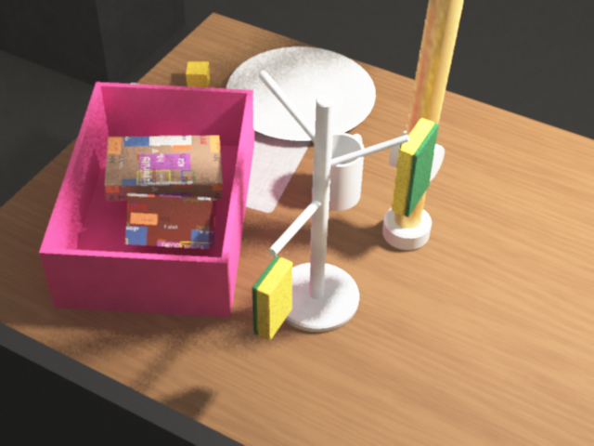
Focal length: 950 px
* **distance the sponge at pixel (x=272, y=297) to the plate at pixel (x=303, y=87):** 0.70 meters
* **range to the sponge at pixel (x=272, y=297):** 1.15 meters
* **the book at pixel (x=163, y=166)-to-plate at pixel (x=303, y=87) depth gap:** 0.28 meters
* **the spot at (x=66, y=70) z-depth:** 2.82 meters
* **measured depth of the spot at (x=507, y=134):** 1.68 meters
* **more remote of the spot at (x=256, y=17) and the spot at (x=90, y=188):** the spot at (x=256, y=17)
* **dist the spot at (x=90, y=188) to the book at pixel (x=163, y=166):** 0.14 meters
